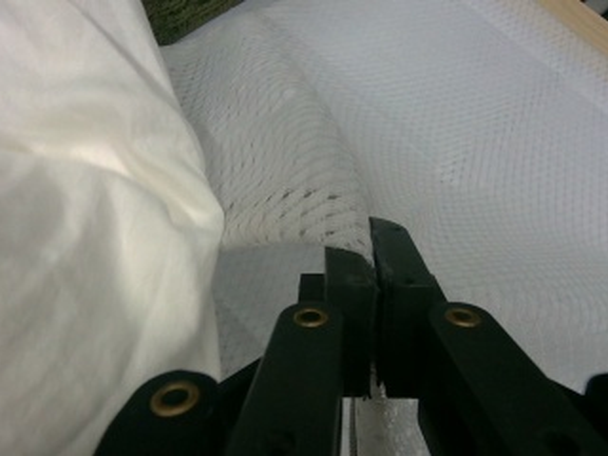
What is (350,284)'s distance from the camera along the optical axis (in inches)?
3.20

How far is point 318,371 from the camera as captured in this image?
60 millimetres

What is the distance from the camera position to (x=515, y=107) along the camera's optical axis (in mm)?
293

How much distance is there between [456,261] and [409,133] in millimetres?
92

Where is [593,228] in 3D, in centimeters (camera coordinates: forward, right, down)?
(26.1, 19.1, 0.1)

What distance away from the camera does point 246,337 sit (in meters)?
0.22

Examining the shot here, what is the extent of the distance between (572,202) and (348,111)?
0.535 feet

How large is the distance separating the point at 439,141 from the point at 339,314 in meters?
0.23

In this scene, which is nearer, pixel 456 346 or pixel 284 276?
pixel 456 346

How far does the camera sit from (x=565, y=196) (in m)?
0.27

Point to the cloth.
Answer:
(46, 236)

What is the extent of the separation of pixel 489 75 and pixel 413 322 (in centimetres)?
28.6

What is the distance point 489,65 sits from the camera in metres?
0.31

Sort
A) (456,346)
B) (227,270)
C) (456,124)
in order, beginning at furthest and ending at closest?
(456,124) > (227,270) > (456,346)

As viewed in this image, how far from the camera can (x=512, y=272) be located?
24.4 cm

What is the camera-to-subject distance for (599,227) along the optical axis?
0.26 m

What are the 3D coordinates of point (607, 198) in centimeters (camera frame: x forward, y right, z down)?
(27.0, 20.8, -2.0)

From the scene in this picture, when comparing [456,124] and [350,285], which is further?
[456,124]
